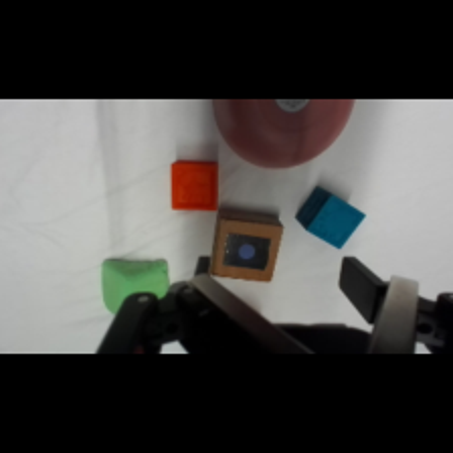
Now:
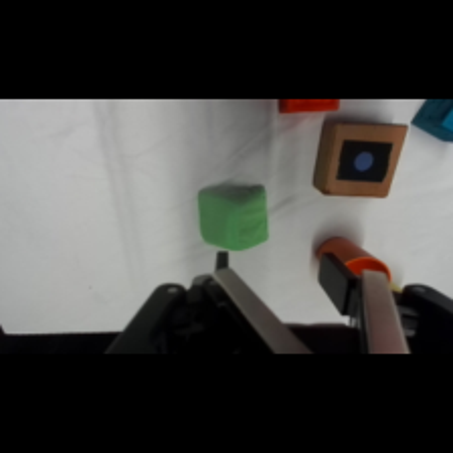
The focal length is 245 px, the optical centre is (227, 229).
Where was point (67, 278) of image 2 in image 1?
out of view
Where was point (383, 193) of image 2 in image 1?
[266, 278]
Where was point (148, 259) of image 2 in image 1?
[52, 319]
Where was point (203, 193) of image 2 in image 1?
[107, 262]
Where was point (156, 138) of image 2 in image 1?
[62, 210]
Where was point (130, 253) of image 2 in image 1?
[33, 312]
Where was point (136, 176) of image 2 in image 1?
[41, 242]
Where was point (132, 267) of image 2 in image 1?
[35, 326]
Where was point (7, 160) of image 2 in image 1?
out of view
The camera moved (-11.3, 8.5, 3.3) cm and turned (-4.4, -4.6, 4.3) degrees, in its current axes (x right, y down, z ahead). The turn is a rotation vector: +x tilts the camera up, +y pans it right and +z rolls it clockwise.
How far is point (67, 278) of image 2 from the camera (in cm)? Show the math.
In image 1: out of view, so can't triangulate
Estimated depth ≈ 41.3 cm
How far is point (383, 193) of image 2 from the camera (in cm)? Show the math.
In image 1: (266, 278)
Lens distortion: small
Corrected for the turn = (266, 278) rotated by (4.4, 4.6, -4.3) degrees = (289, 256)
Parallax in x = 289 - 383 = -94 px
Pixels from centre = 289 - 227 = 62 px
Depth = (focal length · move right - pixels from centre · move ahead) / parallax = (245 · (-11.3) - 62 · 3.3) / (-94) = (-2768.5 - 204.6) / (-94) = -2973.1 / (-94) = 31.6 cm
